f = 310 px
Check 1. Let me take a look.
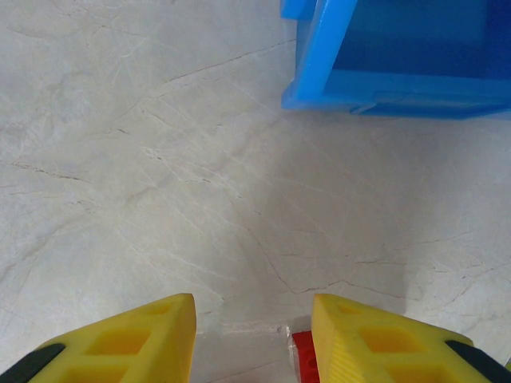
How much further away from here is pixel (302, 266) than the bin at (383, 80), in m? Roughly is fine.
0.06 m
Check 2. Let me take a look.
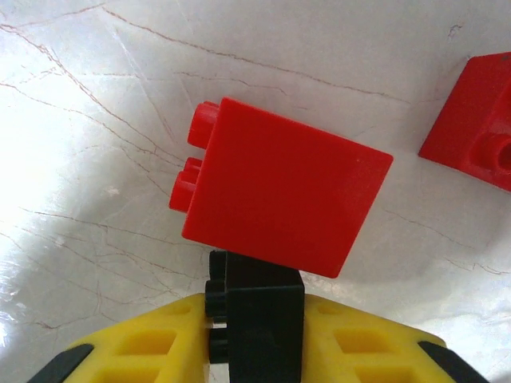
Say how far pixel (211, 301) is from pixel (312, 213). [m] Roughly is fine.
0.03 m
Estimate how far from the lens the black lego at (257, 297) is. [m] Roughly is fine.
0.07 m
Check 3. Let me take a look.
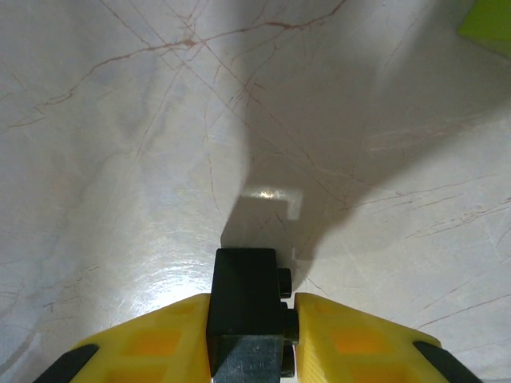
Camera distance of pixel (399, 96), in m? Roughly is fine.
0.08 m
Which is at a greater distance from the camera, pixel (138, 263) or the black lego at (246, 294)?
Pixel (138, 263)
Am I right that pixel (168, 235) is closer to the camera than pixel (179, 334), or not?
No
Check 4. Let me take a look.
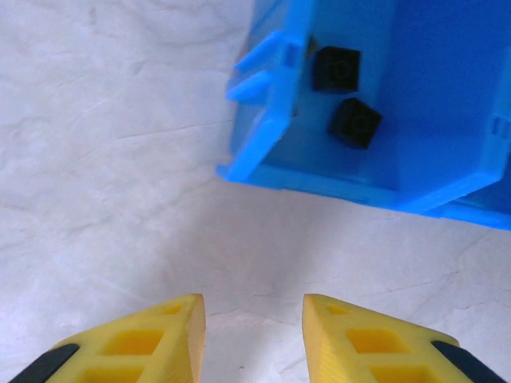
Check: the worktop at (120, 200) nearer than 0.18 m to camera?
No
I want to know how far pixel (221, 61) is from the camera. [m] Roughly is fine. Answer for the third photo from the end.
0.09 m
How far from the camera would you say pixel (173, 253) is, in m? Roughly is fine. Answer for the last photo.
0.25 m
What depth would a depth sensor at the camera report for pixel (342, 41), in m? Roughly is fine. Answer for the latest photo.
0.27 m
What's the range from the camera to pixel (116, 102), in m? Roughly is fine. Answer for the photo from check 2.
0.09 m
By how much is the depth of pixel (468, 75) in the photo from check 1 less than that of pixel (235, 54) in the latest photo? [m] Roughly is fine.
0.04 m
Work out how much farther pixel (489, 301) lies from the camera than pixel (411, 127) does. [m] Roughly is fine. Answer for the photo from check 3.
0.03 m
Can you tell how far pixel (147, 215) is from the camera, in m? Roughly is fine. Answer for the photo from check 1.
0.20 m
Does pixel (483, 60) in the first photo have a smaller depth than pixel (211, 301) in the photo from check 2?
No
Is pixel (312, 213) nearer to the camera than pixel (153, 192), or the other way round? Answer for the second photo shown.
Pixel (312, 213)
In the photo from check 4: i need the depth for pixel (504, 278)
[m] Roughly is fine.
0.39 m
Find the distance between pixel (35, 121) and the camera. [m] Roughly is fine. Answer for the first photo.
0.19 m
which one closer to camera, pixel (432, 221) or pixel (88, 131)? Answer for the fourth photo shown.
Pixel (88, 131)
